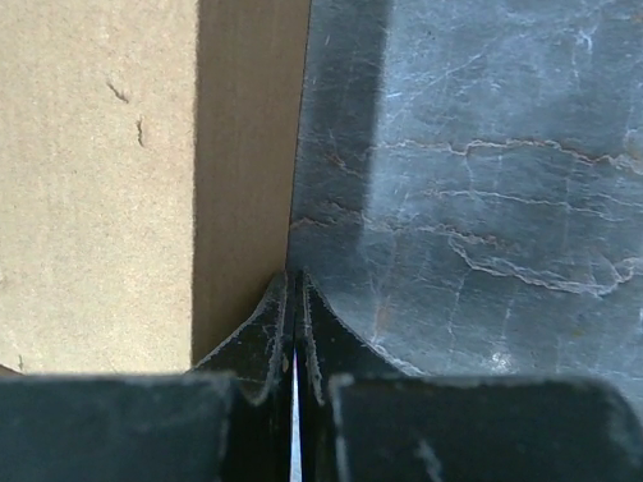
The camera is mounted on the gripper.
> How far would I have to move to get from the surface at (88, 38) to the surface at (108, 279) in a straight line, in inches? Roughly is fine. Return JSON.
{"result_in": 2}
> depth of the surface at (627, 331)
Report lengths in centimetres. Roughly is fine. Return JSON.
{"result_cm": 12}
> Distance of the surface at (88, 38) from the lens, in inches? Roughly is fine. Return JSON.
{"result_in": 4}
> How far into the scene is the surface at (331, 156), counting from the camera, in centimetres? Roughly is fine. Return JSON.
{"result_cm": 14}
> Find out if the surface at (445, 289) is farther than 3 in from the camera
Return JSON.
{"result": true}
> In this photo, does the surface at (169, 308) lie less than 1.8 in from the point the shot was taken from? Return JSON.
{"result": false}
